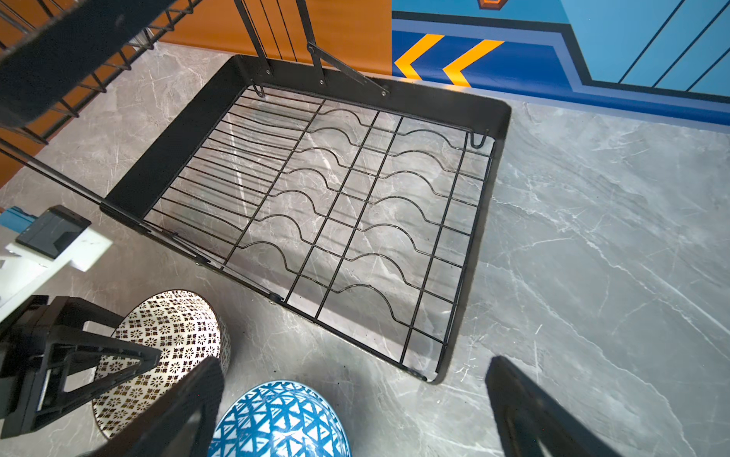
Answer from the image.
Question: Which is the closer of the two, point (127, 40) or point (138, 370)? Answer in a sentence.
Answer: Point (127, 40) and point (138, 370) differ in depth, and the closer of them is point (127, 40).

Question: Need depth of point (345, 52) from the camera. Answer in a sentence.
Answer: By my estimate, point (345, 52) is 458 millimetres from the camera.

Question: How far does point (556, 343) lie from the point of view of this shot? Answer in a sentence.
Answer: Point (556, 343) lies at roughly 255 millimetres from the camera.

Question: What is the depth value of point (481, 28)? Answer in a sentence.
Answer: In camera coordinates, point (481, 28) has a depth of 359 millimetres.

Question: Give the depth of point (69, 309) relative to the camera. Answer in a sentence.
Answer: Seen from the camera, point (69, 309) lies at a depth of 227 millimetres.

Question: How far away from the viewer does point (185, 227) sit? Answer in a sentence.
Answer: From where the picture was taken, point (185, 227) is about 352 millimetres away.

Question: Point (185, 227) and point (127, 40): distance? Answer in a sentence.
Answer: The straight-line distance between point (185, 227) and point (127, 40) is 290 millimetres.

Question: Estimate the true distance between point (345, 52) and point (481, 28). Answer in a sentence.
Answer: The Euclidean distance from point (345, 52) to point (481, 28) measures 223 millimetres.

